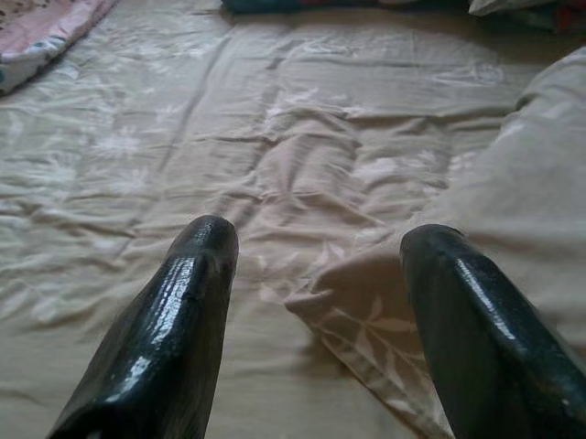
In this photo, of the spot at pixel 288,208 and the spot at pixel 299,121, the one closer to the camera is the spot at pixel 288,208.
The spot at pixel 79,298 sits 42.4 centimetres from the camera.
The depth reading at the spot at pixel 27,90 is 74.6 centimetres.
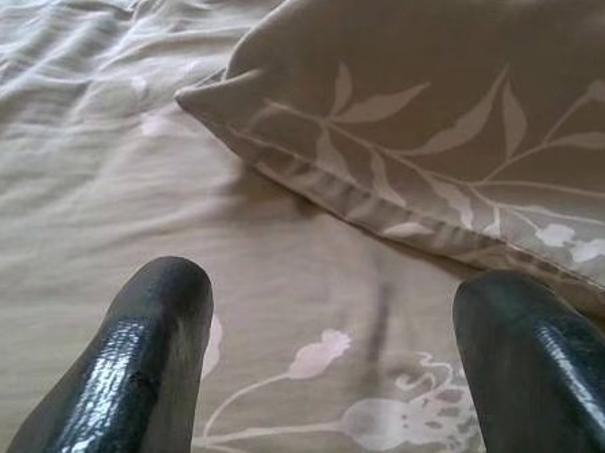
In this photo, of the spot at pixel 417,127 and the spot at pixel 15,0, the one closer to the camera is the spot at pixel 417,127.
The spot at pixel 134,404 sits 6.0 centimetres from the camera.
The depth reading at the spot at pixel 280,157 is 31.4 centimetres.
